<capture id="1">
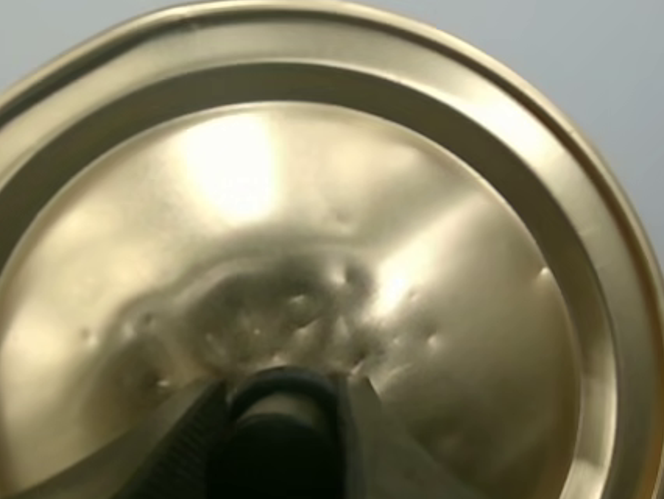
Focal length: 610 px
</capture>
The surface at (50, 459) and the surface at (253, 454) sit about 59 mm from each other.
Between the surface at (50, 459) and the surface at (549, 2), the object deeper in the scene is the surface at (549, 2).
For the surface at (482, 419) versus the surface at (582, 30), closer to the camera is the surface at (482, 419).
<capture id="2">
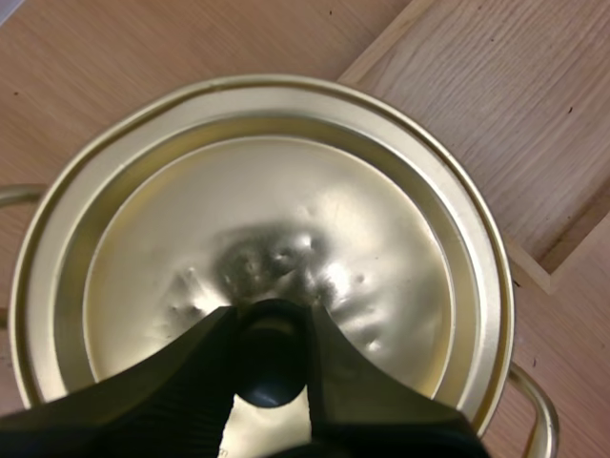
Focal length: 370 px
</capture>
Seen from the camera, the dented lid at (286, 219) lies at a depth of 129 mm.
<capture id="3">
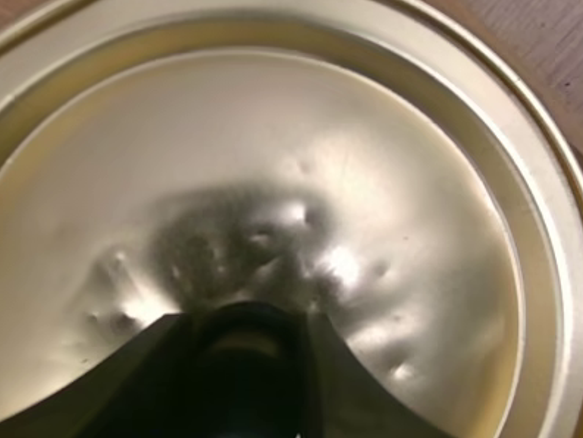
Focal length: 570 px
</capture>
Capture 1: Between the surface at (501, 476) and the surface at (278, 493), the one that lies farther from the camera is the surface at (501, 476).
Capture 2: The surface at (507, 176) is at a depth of 208 mm.
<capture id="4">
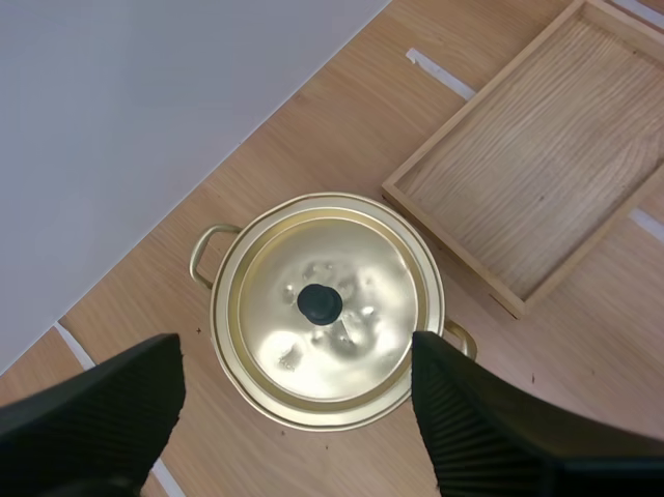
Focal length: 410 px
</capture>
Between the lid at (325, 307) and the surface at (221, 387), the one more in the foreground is the lid at (325, 307).
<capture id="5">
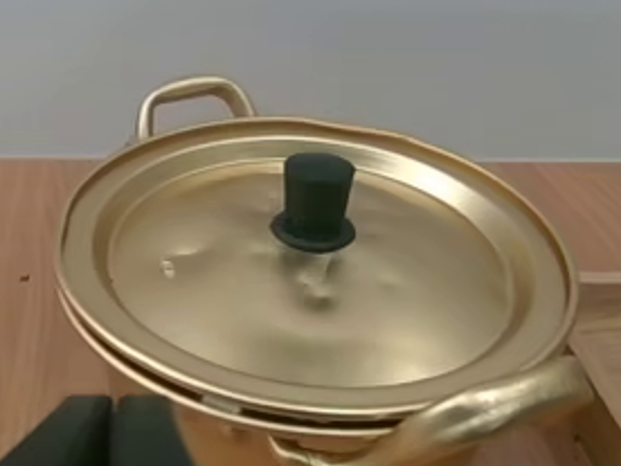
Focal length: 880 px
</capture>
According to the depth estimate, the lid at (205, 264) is 277 mm from the camera.
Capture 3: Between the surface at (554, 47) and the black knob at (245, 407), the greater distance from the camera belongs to the surface at (554, 47).
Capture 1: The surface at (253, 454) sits 111 mm from the camera.
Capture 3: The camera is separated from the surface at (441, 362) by 134 mm.
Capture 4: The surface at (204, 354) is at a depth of 373 mm.
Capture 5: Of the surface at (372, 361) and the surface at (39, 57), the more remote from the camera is the surface at (39, 57).
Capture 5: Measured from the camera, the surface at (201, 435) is 245 mm away.
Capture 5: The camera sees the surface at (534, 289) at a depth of 285 mm.
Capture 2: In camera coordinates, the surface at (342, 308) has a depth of 132 mm.
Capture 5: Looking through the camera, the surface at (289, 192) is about 279 mm away.
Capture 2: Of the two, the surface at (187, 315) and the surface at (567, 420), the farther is the surface at (567, 420).
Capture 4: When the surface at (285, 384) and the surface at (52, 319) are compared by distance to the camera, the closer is the surface at (285, 384).
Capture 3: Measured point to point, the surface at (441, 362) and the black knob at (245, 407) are 50 mm apart.
